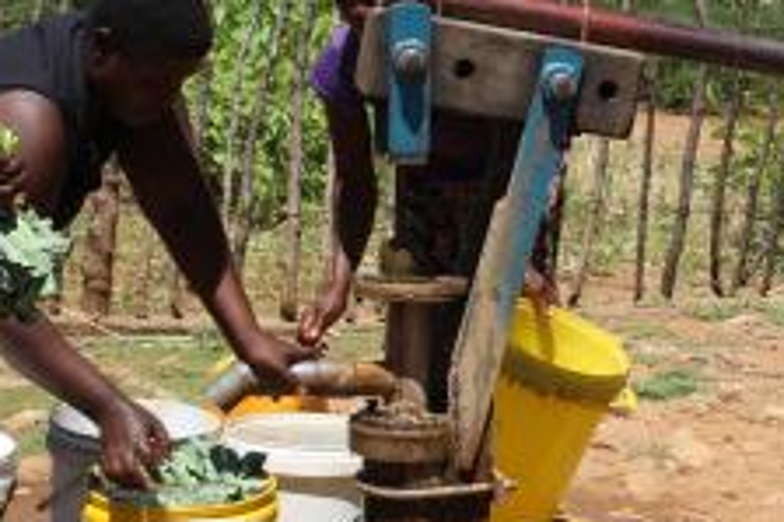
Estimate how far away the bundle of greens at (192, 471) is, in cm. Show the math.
Opposite edges: (90, 481), (270, 475)
Physical span: about 31.1 cm
Span in pixels = sqrt((270 - 90)^2 + (481 - 475)^2) = 180 px
Focal length: about 1840 px
Depth = focal length * physical span / span in pixels = 1840 * 31.1 / 180 = 317.9 cm
